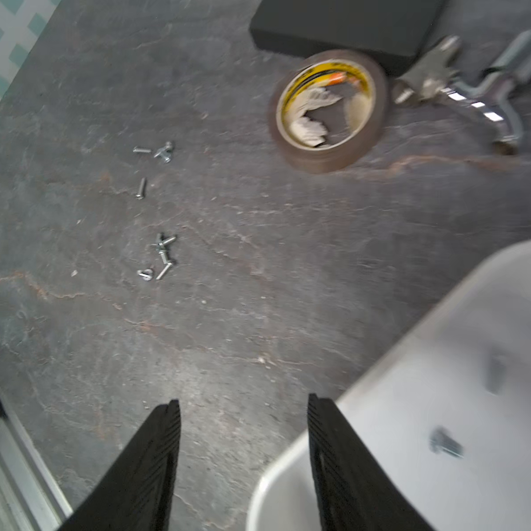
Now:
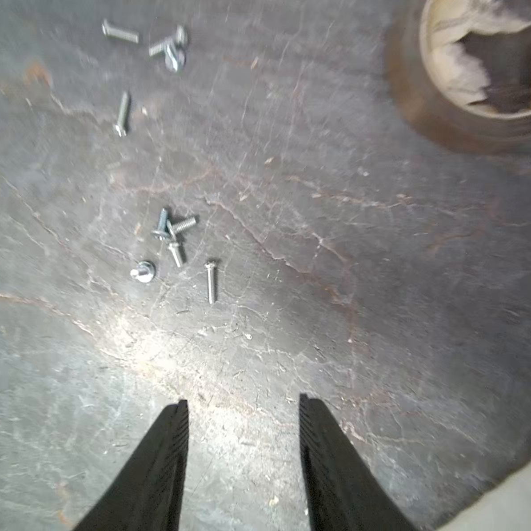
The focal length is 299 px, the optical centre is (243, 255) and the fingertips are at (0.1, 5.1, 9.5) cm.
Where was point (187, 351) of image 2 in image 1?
[170, 315]
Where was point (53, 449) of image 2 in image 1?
[96, 384]
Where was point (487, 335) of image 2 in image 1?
[350, 283]
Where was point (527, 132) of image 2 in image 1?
[353, 153]
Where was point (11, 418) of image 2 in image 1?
[77, 366]
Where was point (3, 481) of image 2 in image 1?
[70, 407]
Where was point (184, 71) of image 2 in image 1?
[171, 161]
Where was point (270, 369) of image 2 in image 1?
[216, 321]
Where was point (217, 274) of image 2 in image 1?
[187, 266]
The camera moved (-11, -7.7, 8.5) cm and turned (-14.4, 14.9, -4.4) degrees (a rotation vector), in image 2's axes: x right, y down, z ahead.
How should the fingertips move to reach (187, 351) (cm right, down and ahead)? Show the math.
Same point in image 1: (170, 315)
Lens distortion: small
Without the rotation = (170, 315) rotated by (14.4, -14.9, 4.4) degrees = (80, 232)
Shift in y = 232 − 351 = -119 px
Pixels from centre = 232 − 255 = -23 px
Depth = (focal length × move down − pixels from centre × move ahead) ÷ shift = (299 × (-7.7) − (-23) × 8.5) ÷ (-119) = (-2302.3 − (-195.5)) ÷ (-119) = -2106.8 ÷ (-119) = 17.7 cm
Right of the camera ≈ -3.3 cm
Down from the camera ≈ 5.2 cm
From the fingertips = (right, down, depth) − fingertips = (-3.3, 5.2, 17.7) − (0.1, 5.1, 9.5) = (-3.4, 0.1, 8.2) cm
Is that point where the fingertips would close? no
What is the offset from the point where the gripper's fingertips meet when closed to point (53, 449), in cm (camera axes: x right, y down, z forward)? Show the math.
Same point in image 1: (96, 384)
Lens distortion: small
Without the rotation = (96, 384) rotated by (14.4, -14.9, 4.4) degrees = (-9, 301)
Shift in y = 301 − 449 = -148 px
Pixels from centre = 301 − 255 = 46 px
Depth = (focal length × move down − pixels from centre × move ahead) ÷ shift = (299 × (-7.7) − 46 × 8.5) ÷ (-148) = (-2302.3 − 391) ÷ (-148) = -2693.3 ÷ (-148) = 18.2 cm
Right of the camera ≈ -11.6 cm
Down from the camera ≈ 11.1 cm
From the fingertips = (right, down, depth) − fingertips = (-11.6, 11.1, 18.2) − (0.1, 5.1, 9.5) = (-11.7, 6.0, 8.7) cm
Is that point where the fingertips would close? no
